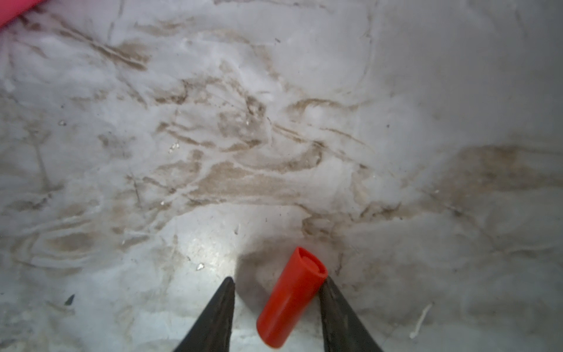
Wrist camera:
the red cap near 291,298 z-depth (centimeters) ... 9
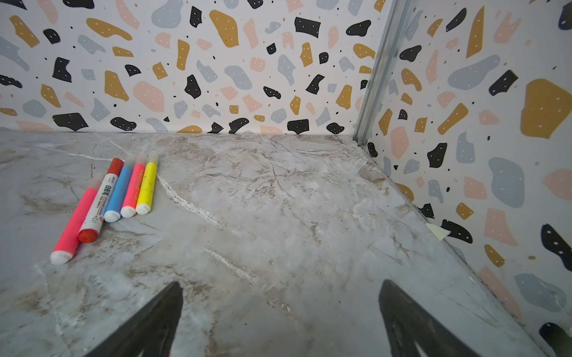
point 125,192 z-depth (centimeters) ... 27
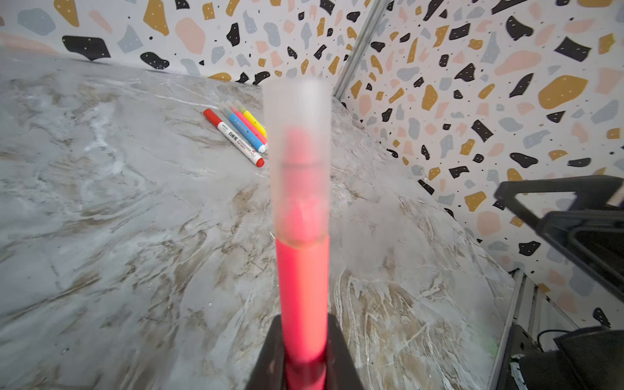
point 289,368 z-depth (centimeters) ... 7
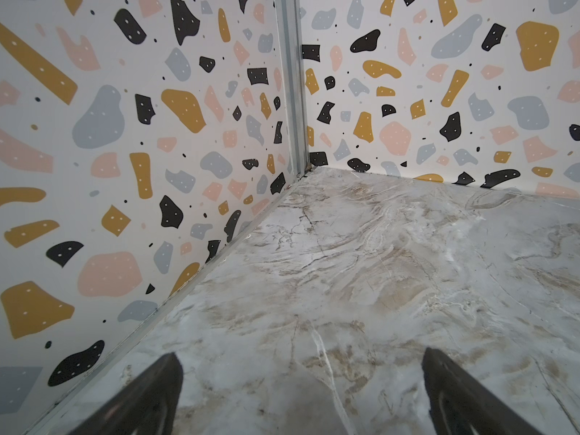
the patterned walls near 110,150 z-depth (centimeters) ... 27
